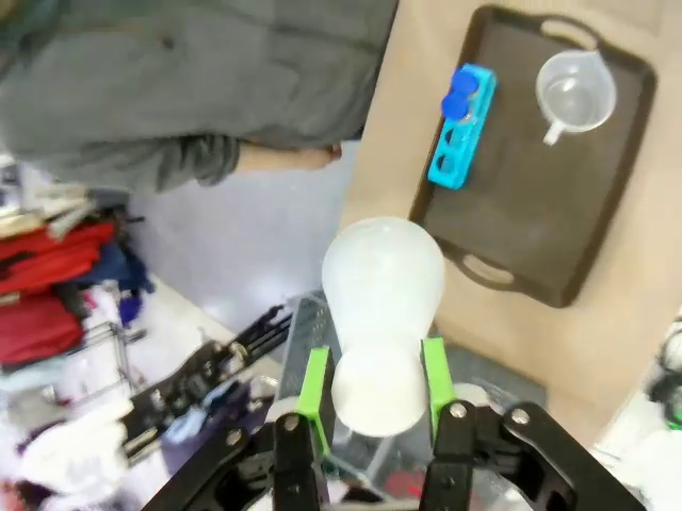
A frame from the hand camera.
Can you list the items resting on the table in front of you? Dark brown tray, blue rack with blue-capped items, clear cup with a handle
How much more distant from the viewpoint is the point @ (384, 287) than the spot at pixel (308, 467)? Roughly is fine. 10 cm
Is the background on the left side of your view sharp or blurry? The background on the left looks blurry.
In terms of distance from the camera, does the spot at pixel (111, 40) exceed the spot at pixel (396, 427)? yes
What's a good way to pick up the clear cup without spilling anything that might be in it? Grip its handle and keep it level
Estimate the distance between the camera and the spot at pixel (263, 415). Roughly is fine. 194 cm
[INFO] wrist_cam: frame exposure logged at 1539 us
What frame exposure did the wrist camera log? The wrist camera logged a frame exposure of 1539 us.
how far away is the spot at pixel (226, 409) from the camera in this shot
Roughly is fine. 189 cm
